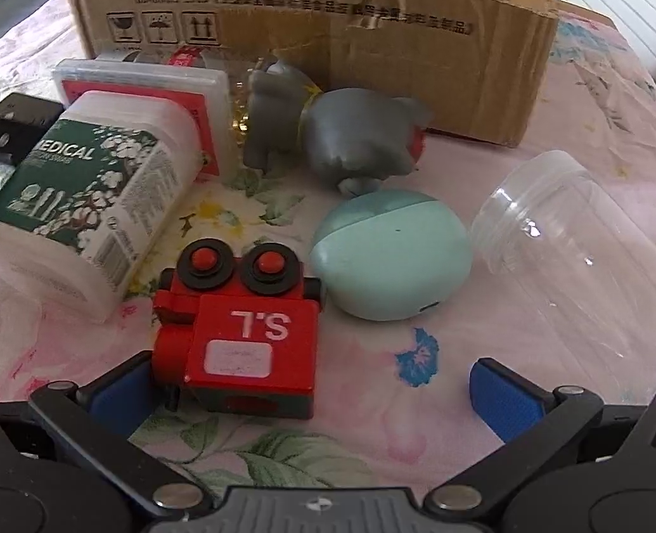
the open brown cardboard box at (335,25) depth estimate (inches): 7.4
estimated depth of the white medical swab tub at (94,196) (inches): 5.6
the point at (96,4) vs the mint-green oval case at (392,263) depth delta (inches): 1.8
